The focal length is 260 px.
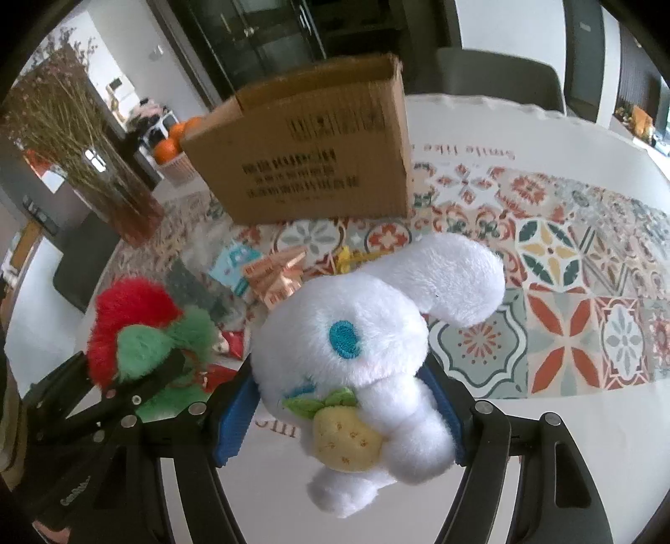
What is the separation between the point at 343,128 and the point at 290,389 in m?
0.196

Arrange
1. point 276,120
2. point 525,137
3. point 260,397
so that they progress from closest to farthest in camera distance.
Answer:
point 260,397
point 276,120
point 525,137

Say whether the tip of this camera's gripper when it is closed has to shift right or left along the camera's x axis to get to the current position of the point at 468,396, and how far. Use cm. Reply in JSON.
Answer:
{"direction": "right", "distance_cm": 4.3}

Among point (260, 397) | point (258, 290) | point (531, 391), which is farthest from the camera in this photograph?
point (258, 290)

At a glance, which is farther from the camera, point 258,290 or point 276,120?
point 258,290

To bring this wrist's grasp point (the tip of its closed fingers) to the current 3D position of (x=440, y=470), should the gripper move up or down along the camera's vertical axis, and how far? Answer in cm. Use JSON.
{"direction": "down", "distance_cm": 1.8}

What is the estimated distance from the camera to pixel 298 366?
3.21 inches

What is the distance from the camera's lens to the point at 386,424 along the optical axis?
0.226 feet

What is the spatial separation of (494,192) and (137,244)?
654 millimetres

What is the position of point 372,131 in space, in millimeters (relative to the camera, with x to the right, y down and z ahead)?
(27, -128, 182)

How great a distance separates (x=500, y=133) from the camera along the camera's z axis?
1.040 feet

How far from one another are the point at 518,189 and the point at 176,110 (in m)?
2.078

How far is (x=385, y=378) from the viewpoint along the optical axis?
0.076 m

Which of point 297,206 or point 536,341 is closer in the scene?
point 536,341

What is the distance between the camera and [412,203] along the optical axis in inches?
11.05

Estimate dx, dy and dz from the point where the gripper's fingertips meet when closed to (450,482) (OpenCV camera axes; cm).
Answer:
(8.4, 11.2, 1.3)

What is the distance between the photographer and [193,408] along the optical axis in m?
0.072

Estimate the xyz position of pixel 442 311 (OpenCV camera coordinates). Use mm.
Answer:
(37, 8, 87)

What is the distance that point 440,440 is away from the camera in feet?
0.207

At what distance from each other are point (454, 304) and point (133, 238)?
1.949 ft

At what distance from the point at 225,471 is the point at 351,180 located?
31.0cm

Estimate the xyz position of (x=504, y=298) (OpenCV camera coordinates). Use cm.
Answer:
(15.0, 0.9, 20.0)

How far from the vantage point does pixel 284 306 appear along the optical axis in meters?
0.093

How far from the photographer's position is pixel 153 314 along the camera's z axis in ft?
0.354

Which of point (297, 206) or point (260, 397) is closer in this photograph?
point (260, 397)

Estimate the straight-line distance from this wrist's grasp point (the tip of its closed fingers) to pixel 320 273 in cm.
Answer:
14.7

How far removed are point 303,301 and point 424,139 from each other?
0.379 metres
